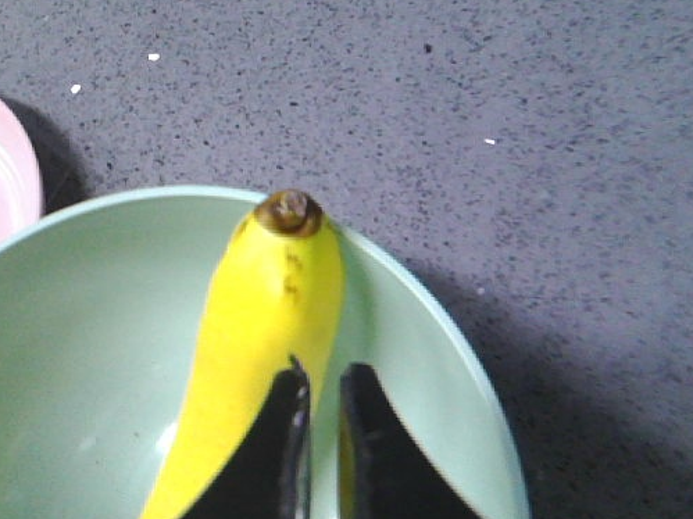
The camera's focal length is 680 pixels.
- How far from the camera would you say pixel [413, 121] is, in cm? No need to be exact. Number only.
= 32
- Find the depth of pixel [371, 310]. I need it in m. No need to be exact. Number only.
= 0.21
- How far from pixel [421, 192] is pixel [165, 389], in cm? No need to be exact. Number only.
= 14
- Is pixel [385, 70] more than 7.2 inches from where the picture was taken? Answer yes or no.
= yes
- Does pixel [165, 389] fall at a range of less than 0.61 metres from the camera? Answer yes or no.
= yes
